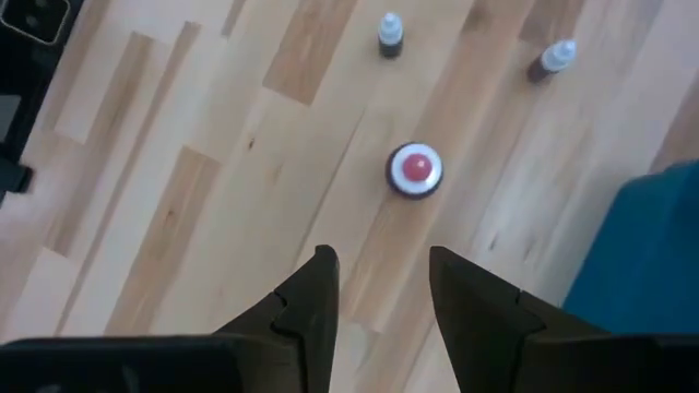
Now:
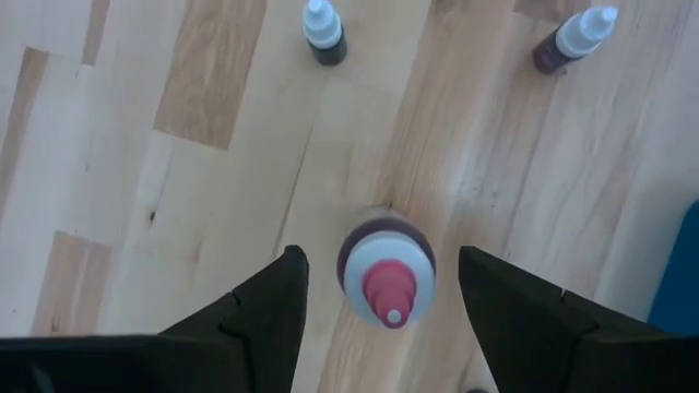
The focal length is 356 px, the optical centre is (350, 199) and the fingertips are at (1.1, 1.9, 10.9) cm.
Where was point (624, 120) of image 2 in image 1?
[584, 121]
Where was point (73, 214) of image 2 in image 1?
[197, 135]
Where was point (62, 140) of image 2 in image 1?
[199, 84]
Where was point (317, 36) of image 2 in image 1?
[386, 36]
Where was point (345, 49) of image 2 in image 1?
[401, 49]
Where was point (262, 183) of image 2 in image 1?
[329, 134]
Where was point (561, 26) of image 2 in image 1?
[544, 51]
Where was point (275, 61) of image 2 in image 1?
[352, 51]
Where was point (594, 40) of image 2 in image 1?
[564, 61]
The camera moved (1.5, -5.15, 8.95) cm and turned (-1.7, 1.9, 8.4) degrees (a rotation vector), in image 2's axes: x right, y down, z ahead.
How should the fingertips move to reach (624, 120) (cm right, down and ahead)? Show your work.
Match in image 1: (584, 121)
Lens distortion: small
Corrected for the turn = (584, 121) rotated by (1.7, -1.9, -8.4) degrees = (555, 79)
Shift in x = 555 − 624 = -69 px
Pixels from centre = 555 − 350 = 205 px
Depth = (focal length × move right − pixels from centre × move ahead) ÷ shift = (356 × 1.5 − 205 × 8.95) ÷ (-69) = (534 − 1834.75) ÷ (-69) = -1300.75 ÷ (-69) = 18.9 cm
Right of the camera = (x − centre x) × depth ÷ focal length = (624 − 350) × 18.9 ÷ 356 = 14.5 cm
Down from the camera = (y − centre y) × depth ÷ focal length = (120 − 199) × 18.9 ÷ 356 = -4.2 cm
Offset = (right, down, depth) − fingertips = (14.5, -4.2, 18.9) − (1.1, 1.9, 10.9) = (13.4, -6.1, 8.0) cm
If I closed now, would that point be between the fingertips? no
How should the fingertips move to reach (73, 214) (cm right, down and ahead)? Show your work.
Match in image 1: (197, 135)
Lens distortion: small
Corrected for the turn = (197, 135) rotated by (1.7, -1.9, -8.4) degrees = (173, 147)
Shift in x = 173 − 73 = 100 px
Pixels from centre = 173 − 350 = -177 px
Depth = (focal length × move right − pixels from centre × move ahead) ÷ shift = (356 × 1.5 − (-177) × 8.95) ÷ 100 = (534 − (-1584.15)) ÷ 100 = 2118.15 ÷ 100 = 21.2 cm
Right of the camera ≈ -16.8 cm
Down from the camera ≈ 0.9 cm
Offset = (right, down, depth) − fingertips = (-16.8, 0.9, 21.2) − (1.1, 1.9, 10.9) = (-17.9, -1.0, 10.3) cm
If I closed now, would that point be between the fingertips? no
